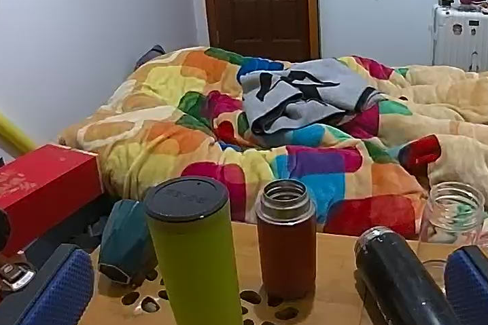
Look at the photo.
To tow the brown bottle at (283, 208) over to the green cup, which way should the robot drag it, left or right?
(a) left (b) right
a
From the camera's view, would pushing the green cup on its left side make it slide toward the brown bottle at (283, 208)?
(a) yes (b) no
a
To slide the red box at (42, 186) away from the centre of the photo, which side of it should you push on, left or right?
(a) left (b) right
b
